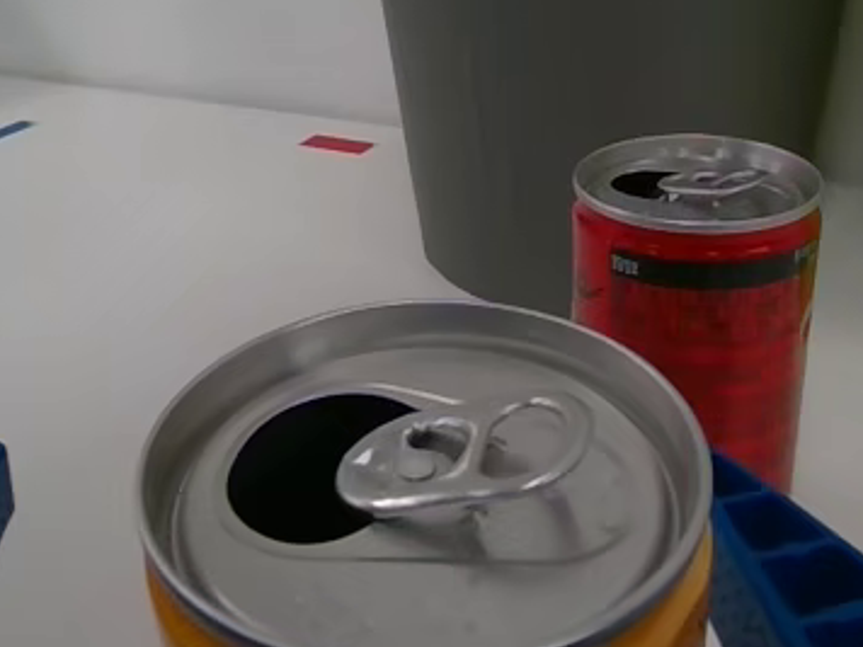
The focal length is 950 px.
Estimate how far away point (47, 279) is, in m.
0.44
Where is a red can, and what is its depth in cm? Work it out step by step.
Position in the image: (709, 265)
Endpoints: (576, 293), (807, 319)
Apparent span = √((807 − 576)² + (319 − 293)²) = 232 px
True span ≈ 4.9 cm
Depth = focal length × true span / apparent span = 950 × 4.9 / 232 = 20.1 cm
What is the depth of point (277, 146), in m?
0.58
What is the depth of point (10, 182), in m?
0.57
